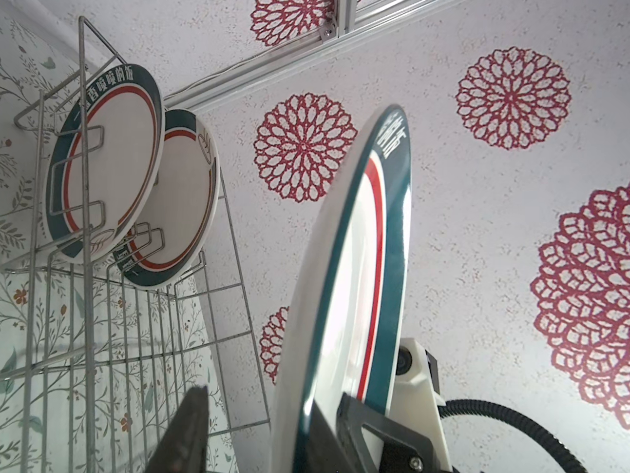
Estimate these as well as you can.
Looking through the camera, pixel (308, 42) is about 25 inches away.
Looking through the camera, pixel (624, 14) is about 25 inches away.
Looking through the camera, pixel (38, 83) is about 13 inches away.
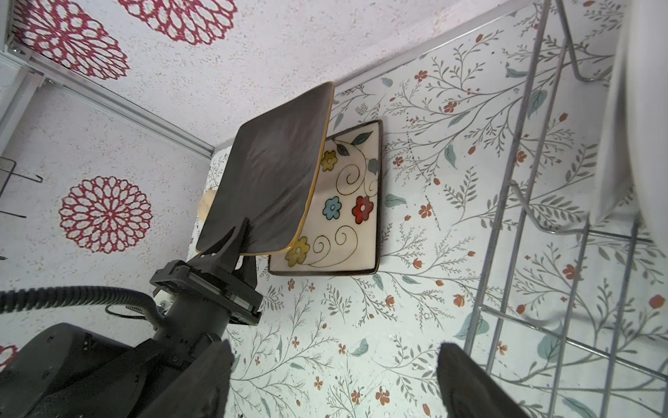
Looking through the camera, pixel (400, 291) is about 12 inches away.
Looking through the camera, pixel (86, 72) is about 23 inches away.
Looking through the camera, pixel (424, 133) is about 14 inches away.
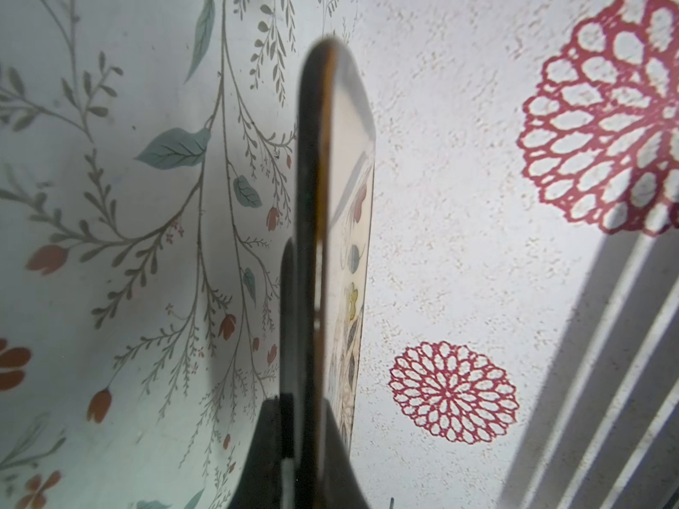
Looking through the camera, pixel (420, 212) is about 15 inches away.
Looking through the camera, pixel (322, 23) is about 9 inches away.
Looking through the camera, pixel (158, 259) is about 4 inches away.
